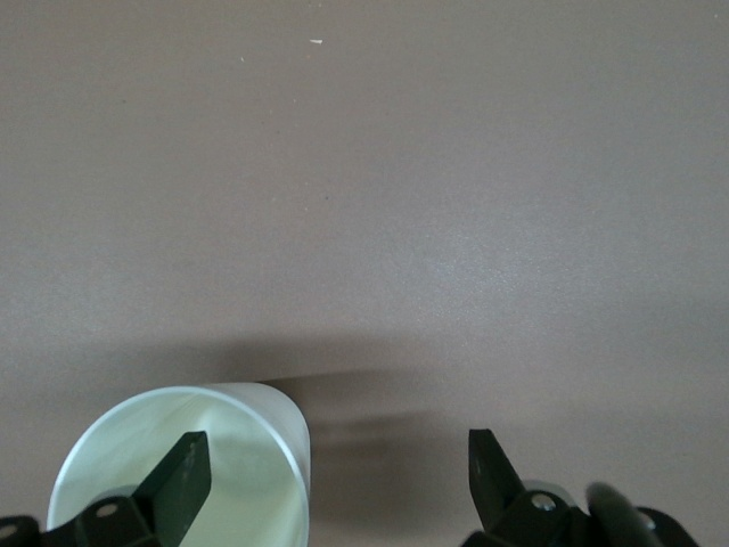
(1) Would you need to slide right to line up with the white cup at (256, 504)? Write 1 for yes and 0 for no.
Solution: 0
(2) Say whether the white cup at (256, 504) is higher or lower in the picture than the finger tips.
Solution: lower
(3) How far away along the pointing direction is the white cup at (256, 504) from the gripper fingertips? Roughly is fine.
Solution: 3 centimetres
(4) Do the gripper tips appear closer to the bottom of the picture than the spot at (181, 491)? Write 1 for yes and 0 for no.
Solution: 0
